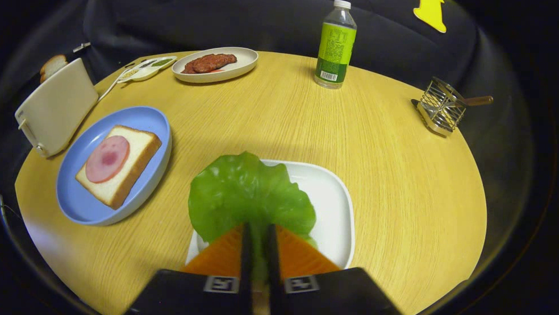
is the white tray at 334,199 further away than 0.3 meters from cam No
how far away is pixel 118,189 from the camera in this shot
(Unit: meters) 0.131
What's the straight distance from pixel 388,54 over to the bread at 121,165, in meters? 0.729
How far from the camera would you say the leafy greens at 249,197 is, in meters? 0.141
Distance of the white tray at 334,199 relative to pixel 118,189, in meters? 0.218
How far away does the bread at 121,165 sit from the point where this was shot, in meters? 0.146
